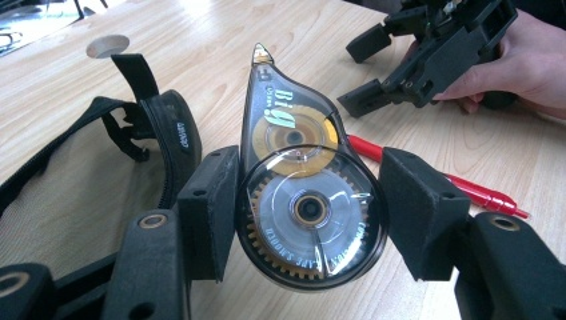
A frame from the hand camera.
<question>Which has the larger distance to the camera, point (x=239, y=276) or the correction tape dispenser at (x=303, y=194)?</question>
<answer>I think point (x=239, y=276).</answer>
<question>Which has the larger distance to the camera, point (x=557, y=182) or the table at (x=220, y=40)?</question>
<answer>I think the table at (x=220, y=40).</answer>
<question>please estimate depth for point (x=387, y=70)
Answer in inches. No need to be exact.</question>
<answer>Looks like 12 in.</answer>
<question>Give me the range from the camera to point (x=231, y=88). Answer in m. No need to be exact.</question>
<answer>0.29 m, roughly.</answer>
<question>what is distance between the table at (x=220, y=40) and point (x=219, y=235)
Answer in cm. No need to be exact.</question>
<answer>My estimate is 32 cm.</answer>
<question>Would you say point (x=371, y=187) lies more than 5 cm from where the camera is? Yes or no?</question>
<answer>Yes.</answer>
